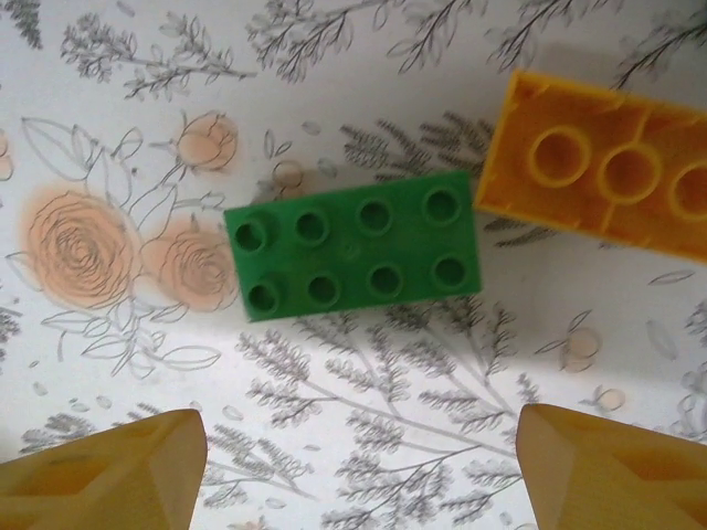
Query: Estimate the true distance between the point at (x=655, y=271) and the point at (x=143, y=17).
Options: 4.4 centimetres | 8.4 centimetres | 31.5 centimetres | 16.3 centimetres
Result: 16.3 centimetres
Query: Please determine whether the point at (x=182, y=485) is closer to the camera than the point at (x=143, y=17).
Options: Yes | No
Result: Yes
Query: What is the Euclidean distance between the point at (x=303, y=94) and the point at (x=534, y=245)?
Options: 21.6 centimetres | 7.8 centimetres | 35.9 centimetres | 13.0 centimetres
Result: 7.8 centimetres
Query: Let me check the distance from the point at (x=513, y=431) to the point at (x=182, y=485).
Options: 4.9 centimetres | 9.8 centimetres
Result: 9.8 centimetres
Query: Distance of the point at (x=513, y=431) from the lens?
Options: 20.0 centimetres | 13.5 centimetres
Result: 13.5 centimetres
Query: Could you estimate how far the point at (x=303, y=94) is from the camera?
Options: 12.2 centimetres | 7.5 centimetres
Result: 12.2 centimetres
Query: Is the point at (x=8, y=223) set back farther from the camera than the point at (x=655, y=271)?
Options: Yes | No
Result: Yes
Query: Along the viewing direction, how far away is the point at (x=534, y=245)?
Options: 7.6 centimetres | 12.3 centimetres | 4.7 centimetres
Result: 12.3 centimetres
